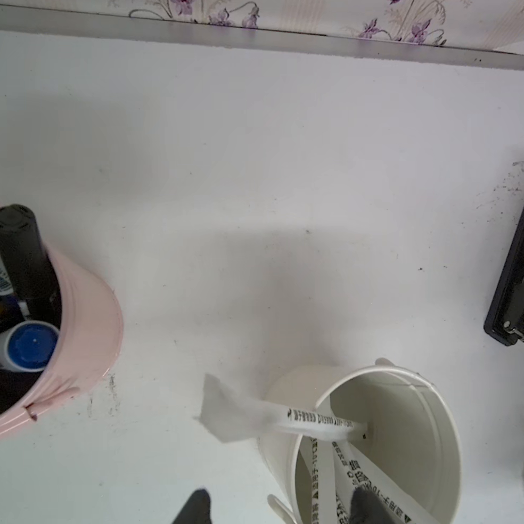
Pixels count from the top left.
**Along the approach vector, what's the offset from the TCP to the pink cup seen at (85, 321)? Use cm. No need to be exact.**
9cm

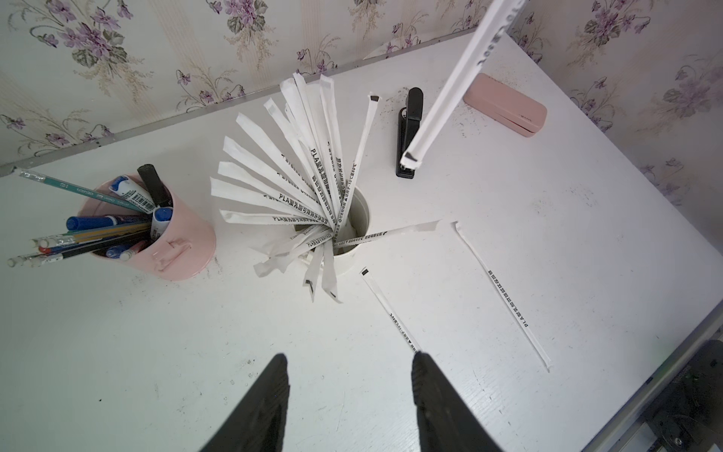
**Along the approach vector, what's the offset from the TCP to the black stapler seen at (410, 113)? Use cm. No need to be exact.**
42cm

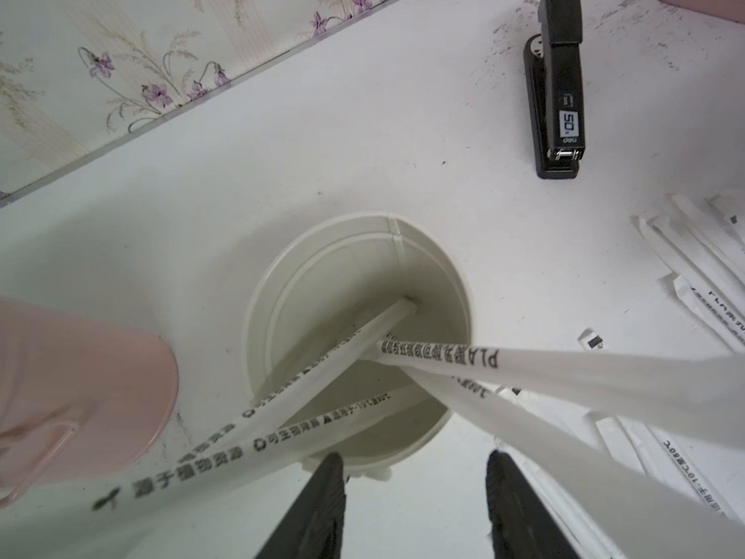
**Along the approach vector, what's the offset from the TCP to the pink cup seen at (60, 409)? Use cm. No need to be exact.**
6cm

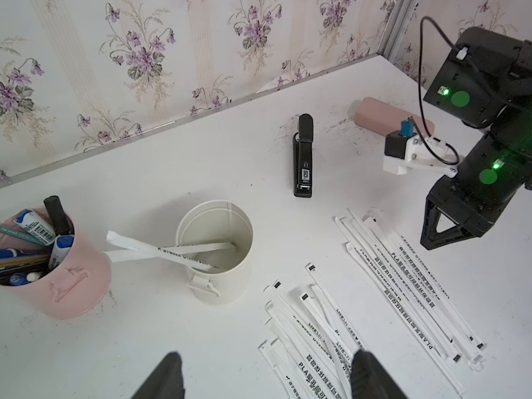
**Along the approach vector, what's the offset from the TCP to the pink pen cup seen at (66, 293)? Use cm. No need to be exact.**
20cm

